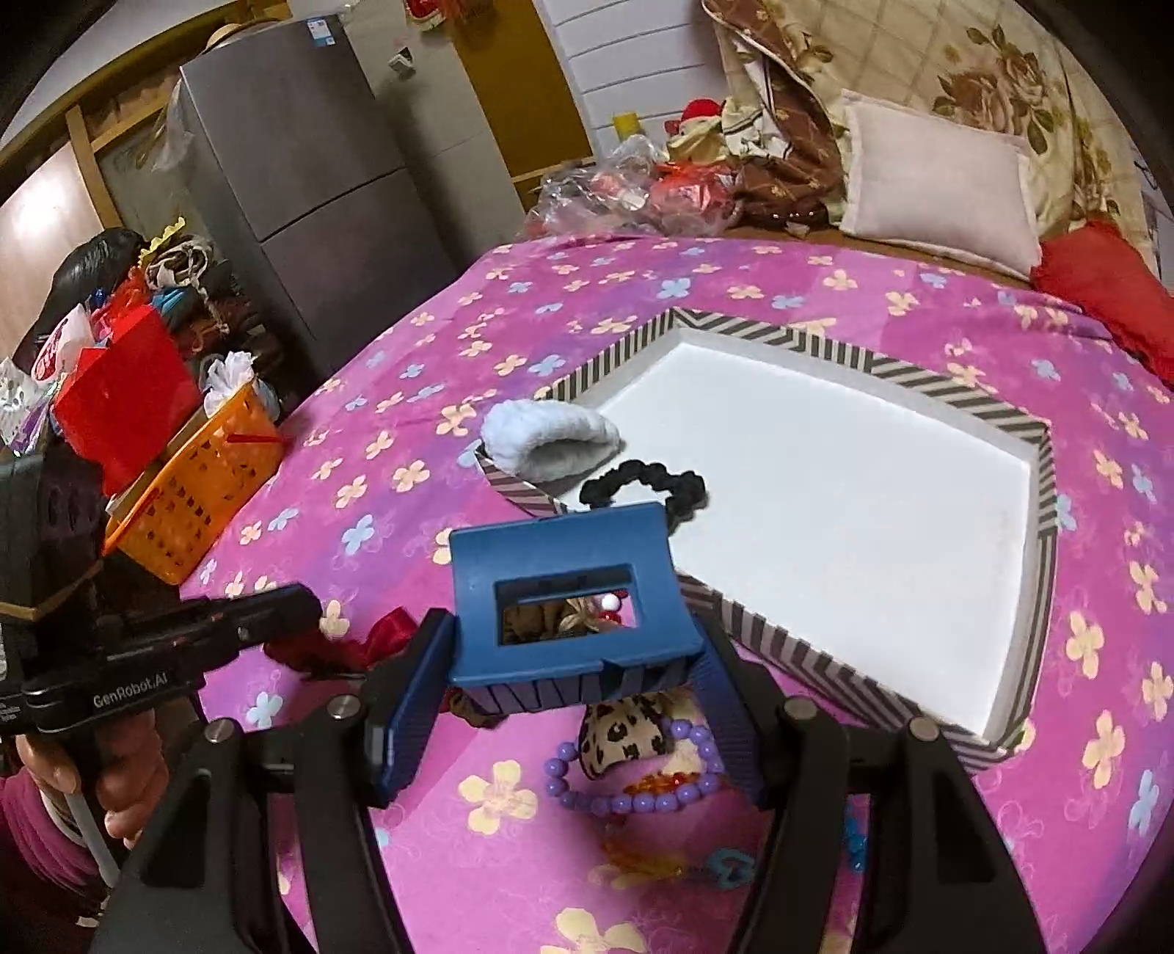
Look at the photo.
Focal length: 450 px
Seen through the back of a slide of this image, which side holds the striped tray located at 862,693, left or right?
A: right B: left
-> B
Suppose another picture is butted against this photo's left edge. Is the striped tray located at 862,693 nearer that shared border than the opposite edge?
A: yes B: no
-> B
